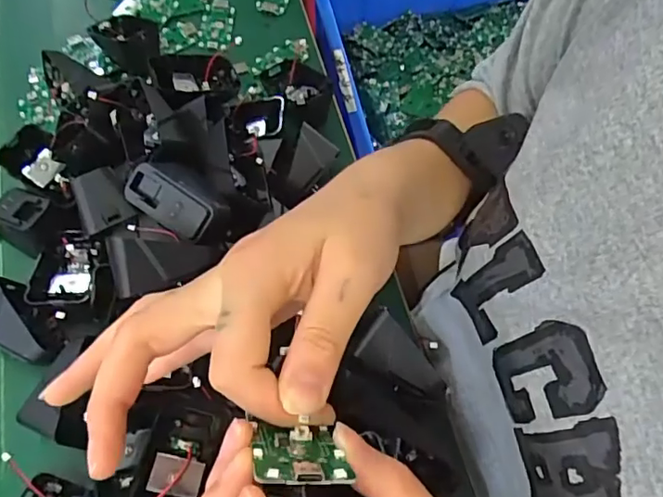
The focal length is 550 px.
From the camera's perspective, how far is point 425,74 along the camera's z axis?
81.8cm

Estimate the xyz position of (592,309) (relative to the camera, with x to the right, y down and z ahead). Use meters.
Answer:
(0.105, 0.025, 0.226)

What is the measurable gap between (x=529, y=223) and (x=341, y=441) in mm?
131

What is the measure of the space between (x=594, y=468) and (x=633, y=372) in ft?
0.15

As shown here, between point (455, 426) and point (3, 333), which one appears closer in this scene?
point (3, 333)

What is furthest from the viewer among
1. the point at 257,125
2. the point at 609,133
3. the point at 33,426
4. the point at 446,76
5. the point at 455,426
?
the point at 446,76

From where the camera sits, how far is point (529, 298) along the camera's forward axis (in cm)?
25.3

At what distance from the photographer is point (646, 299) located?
0.21 metres

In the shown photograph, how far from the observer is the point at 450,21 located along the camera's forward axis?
0.86 m

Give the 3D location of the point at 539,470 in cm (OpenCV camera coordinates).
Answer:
(10.1, 10.8, 27.0)

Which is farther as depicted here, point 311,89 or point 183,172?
point 311,89

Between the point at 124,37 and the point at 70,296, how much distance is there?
0.839 feet

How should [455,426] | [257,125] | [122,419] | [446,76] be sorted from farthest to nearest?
1. [446,76]
2. [257,125]
3. [455,426]
4. [122,419]

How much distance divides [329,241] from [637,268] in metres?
0.12

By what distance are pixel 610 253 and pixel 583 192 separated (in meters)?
0.03

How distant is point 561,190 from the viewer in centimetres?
23.8

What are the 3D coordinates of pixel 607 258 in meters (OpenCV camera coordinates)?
(0.107, 0.004, 0.217)

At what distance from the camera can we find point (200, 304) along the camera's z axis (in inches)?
8.40

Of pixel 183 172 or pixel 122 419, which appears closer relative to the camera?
pixel 122 419

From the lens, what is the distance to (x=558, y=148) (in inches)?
9.41

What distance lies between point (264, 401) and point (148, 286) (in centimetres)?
18.3

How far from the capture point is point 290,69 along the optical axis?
0.51 meters

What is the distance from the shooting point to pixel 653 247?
0.20 m
